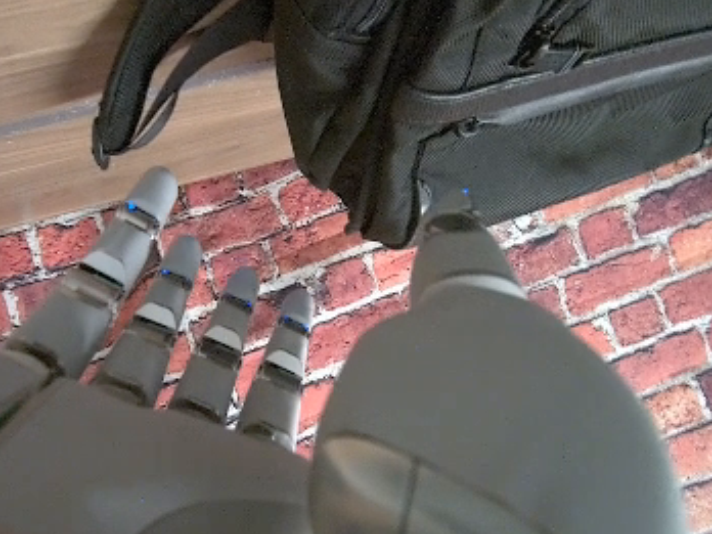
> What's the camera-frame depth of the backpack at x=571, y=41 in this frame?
~0.229 metres
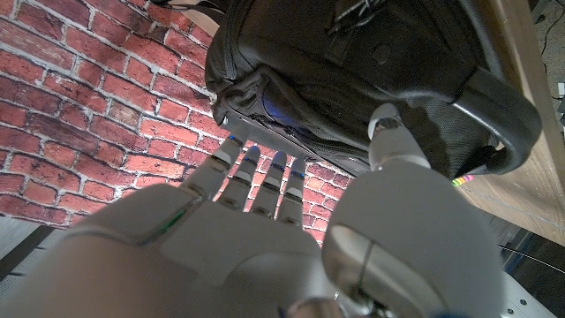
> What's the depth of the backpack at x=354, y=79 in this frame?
~0.137 metres
